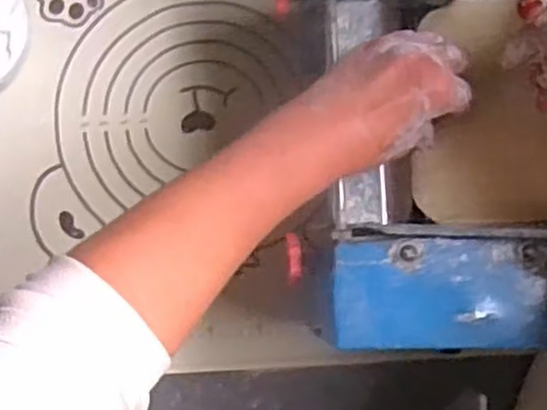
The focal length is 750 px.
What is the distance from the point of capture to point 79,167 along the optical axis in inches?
29.35

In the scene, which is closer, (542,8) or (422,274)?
(542,8)

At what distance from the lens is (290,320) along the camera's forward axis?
0.747m

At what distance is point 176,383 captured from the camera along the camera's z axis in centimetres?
73.0

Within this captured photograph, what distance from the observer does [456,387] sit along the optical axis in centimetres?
74.7

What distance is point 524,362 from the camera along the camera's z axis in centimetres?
74.4

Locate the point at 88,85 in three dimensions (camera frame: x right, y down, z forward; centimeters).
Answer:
(-19.0, -12.3, 75.3)

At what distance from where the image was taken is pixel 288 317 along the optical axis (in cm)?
74.7

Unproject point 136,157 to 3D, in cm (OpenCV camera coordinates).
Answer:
(-13.9, -4.8, 75.0)

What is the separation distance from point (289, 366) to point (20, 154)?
13.45 inches

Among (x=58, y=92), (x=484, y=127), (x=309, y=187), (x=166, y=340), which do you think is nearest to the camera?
(x=166, y=340)

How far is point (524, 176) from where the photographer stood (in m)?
0.508

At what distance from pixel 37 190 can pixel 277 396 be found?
31.4cm

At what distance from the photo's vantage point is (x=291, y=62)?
0.757 meters

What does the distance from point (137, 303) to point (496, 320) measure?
26.0cm

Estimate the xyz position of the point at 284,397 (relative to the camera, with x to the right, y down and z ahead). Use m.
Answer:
(0.010, 0.188, 0.748)

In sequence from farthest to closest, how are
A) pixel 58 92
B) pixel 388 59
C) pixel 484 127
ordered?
1. pixel 58 92
2. pixel 484 127
3. pixel 388 59

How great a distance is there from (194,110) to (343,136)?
0.343m

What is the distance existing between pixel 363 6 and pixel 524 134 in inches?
5.45

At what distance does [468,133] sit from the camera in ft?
1.693

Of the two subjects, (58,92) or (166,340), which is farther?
(58,92)

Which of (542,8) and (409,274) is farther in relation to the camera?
(409,274)

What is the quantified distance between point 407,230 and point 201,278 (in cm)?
18.5
